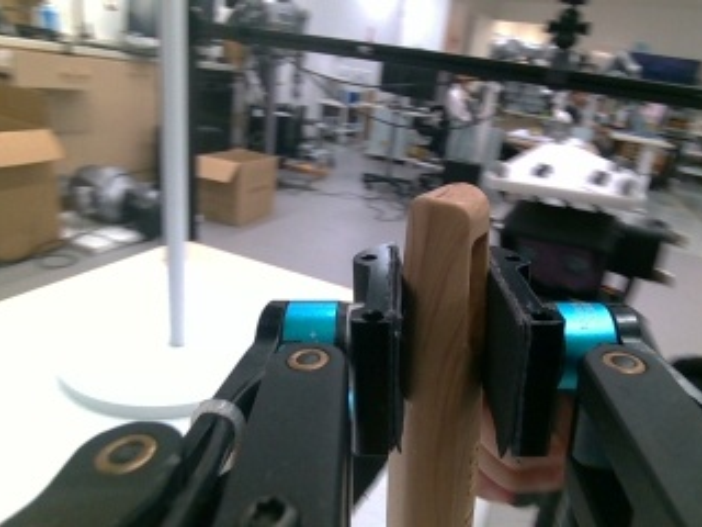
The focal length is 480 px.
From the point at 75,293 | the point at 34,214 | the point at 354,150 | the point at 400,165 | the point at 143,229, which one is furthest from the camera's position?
the point at 354,150

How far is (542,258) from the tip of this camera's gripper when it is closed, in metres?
0.077

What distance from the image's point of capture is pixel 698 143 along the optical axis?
4.378 meters

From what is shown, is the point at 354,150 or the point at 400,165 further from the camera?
the point at 354,150

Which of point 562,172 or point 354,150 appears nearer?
point 562,172

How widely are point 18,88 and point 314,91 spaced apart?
3.003 metres

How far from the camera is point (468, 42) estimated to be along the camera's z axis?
4170mm

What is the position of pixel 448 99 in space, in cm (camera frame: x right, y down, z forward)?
(76.4, -127.1, 364.7)

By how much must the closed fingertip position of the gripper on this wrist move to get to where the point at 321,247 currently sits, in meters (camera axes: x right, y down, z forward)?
(-0.173, -0.097, 2.496)

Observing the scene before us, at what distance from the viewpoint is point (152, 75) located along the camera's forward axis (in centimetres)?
304.2

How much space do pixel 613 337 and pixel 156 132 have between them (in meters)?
3.482

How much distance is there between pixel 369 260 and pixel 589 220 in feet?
0.332

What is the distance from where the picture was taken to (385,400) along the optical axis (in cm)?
8.1

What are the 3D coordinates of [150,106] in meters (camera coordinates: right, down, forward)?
(-1.250, -0.985, 3.090)

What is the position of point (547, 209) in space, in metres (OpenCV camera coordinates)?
(0.072, -0.020, 0.169)

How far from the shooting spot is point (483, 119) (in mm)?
3616

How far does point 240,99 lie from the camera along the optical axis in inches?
142.53

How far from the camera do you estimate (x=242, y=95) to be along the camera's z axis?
361.7 cm

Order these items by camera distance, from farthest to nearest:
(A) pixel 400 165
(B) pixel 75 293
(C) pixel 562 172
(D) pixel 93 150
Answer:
1. (A) pixel 400 165
2. (D) pixel 93 150
3. (B) pixel 75 293
4. (C) pixel 562 172

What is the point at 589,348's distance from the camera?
0.076 meters

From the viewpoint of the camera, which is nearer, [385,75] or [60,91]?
[60,91]

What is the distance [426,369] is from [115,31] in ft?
12.055

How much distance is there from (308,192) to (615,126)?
2983 millimetres

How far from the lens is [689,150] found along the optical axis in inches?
173.69

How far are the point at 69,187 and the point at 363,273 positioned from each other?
2644mm

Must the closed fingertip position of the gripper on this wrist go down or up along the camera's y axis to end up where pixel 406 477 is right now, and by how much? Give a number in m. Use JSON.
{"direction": "down", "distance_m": 0.037}

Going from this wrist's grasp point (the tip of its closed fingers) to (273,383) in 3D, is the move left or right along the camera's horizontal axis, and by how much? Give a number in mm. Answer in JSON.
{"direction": "left", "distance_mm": 30}
